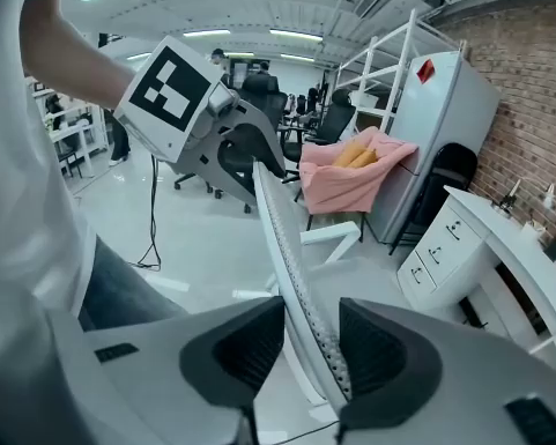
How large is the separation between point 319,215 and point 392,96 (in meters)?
1.277

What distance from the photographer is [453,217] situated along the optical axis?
2.055 feet

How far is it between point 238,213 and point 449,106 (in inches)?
69.06

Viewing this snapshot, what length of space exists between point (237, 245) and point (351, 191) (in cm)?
90.4

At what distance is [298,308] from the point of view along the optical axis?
101 millimetres

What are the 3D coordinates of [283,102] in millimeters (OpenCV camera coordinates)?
(16, -1135, 1456)

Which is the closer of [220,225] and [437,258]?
[437,258]

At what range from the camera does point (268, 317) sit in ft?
0.304

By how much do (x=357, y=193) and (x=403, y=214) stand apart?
1.400 feet

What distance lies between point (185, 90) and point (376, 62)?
3350mm

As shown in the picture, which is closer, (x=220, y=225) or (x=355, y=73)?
(x=220, y=225)

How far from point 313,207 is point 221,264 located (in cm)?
74.4

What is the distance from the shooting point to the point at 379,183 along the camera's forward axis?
3.447 feet

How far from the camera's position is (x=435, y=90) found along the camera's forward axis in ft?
2.075

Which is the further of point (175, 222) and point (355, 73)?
point (355, 73)

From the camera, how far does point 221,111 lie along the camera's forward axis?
0.561ft

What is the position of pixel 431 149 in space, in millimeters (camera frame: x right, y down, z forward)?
(951, -463, 780)

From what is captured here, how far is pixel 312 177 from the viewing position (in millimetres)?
1052

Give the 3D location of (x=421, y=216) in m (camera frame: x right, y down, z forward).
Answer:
(1.013, -0.032, 0.985)

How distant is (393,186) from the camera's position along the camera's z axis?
1139 mm

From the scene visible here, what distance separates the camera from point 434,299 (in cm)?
77.3

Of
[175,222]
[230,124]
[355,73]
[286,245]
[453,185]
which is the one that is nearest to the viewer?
[286,245]

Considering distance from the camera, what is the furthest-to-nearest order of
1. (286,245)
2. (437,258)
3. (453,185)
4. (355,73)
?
(355,73) > (453,185) > (437,258) > (286,245)
